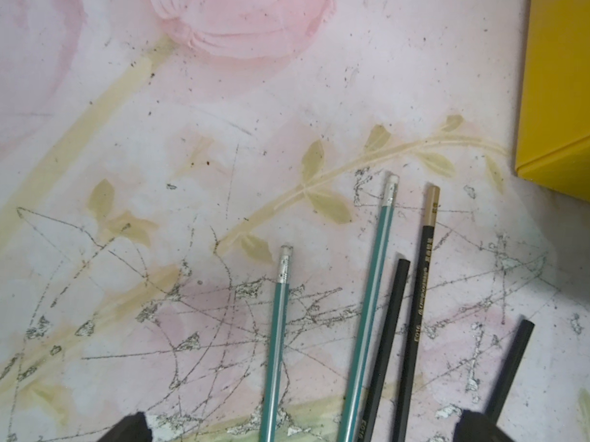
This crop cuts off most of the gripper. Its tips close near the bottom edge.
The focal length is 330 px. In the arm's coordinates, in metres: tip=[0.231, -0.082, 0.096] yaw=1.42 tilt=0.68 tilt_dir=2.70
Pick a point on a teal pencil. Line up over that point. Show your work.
Teal pencil: at (369, 307)
Going straight down, the gripper lands at: (269, 380)
Gap right in the image ≈ 0.056 m
Gap up in the image ≈ 0.035 m
Image right, in the arm's axes = (cos(yaw), sin(yaw)) = (cos(1.42), sin(1.42)) = (0.150, 0.989)
Image up, in the arm's axes = (-sin(yaw), cos(yaw)) = (-0.989, 0.150)
Move = gap right * image right + gap up * image up = 0.056 * (0.150, 0.989) + 0.035 * (-0.989, 0.150) = (-0.026, 0.061) m
New position = tip + move = (0.231, -0.082) + (-0.026, 0.061) = (0.205, -0.021) m
Distance to move = sqrt((-0.026)^2 + 0.061^2) = 0.066 m
Lined up already (within 0.02 m)? 0.066 >= 0.02, so no
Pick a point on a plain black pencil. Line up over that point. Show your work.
Plain black pencil: at (524, 330)
Going straight down, the gripper lands at: (269, 380)
Gap right in the image ≈ 0.162 m
Gap up in the image ≈ 0.022 m
Image right, in the arm's axes = (cos(yaw), sin(yaw)) = (cos(1.42), sin(1.42)) = (0.150, 0.989)
Image up, in the arm's axes = (-sin(yaw), cos(yaw)) = (-0.989, 0.150)
Move = gap right * image right + gap up * image up = 0.162 * (0.150, 0.989) + 0.022 * (-0.989, 0.150) = (0.003, 0.164) m
New position = tip + move = (0.231, -0.082) + (0.003, 0.164) = (0.234, 0.082) m
Distance to move = sqrt(0.003^2 + 0.164^2) = 0.164 m
Lined up already (within 0.02 m)? 0.164 >= 0.02, so no
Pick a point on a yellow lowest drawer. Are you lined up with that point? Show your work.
Yellow lowest drawer: at (589, 140)
Going straight down, the gripper lands at: (269, 380)
Gap right in the image ≈ 0.160 m
Gap up in the image ≈ 0.115 m
Image right, in the arm's axes = (cos(yaw), sin(yaw)) = (cos(1.42), sin(1.42)) = (0.150, 0.989)
Image up, in the arm's axes = (-sin(yaw), cos(yaw)) = (-0.989, 0.150)
Move = gap right * image right + gap up * image up = 0.160 * (0.150, 0.989) + 0.115 * (-0.989, 0.150) = (-0.090, 0.175) m
New position = tip + move = (0.231, -0.082) + (-0.090, 0.175) = (0.141, 0.093) m
Distance to move = sqrt((-0.090)^2 + 0.175^2) = 0.197 m
Lined up (within 0.02 m)? 0.197 >= 0.02, so no
